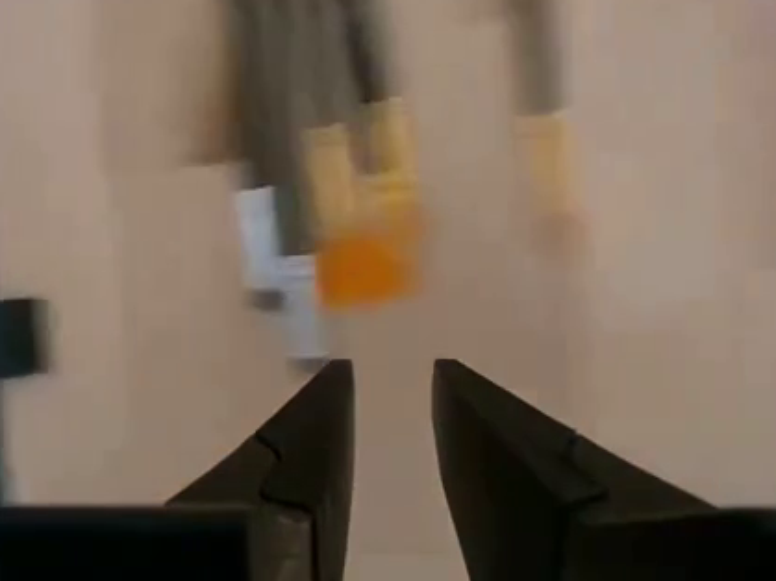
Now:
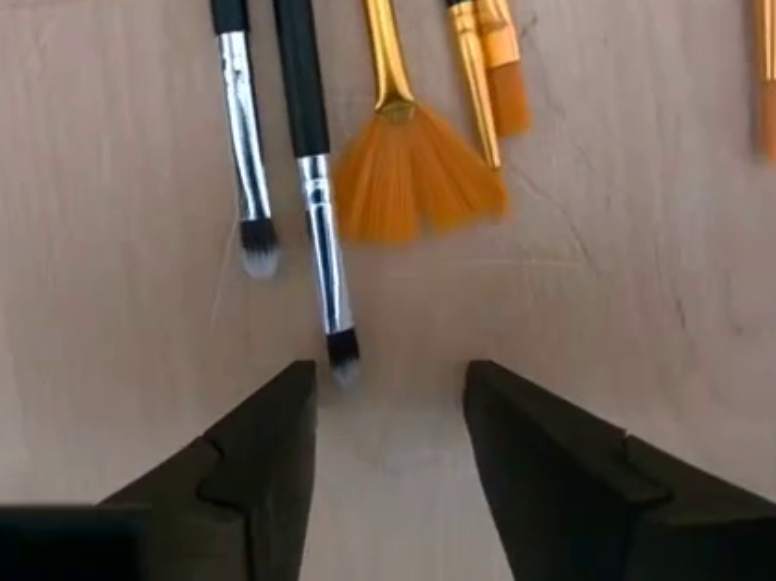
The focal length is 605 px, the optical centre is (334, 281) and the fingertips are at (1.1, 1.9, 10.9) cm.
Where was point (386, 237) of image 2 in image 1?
[345, 299]
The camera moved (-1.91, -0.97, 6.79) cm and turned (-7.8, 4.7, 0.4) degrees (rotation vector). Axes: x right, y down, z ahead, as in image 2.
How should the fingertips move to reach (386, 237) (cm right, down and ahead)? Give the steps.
Same point in image 1: (345, 299)
Lens distortion: small
Corrected for the turn = (345, 299) rotated by (7.8, -4.7, -0.4) degrees = (295, 216)
Parallax in x = 295 - 386 = -91 px
Pixels from centre = 295 - 334 = -39 px
Depth = (focal length · move right - pixels from centre · move ahead) / parallax = (605 · (-1.91) - (-39) · 6.79) / (-91) = (-1155.55 - (-264.81)) / (-91) = -890.74 / (-91) = 9.8 cm
Right of the camera = (x - centre x) · depth / focal length = (386 - 334) · 9.8 / 605 = 0.8 cm
Down from the camera = (y - centre y) · depth / focal length = (237 - 281) · 9.8 / 605 = -0.7 cm
Offset = (right, down, depth) - fingertips = (0.8, -0.7, 9.8) - (1.1, 1.9, 10.9) = (-0.3, -2.6, -1.1) cm
Would closing now pinch that exact spot? no
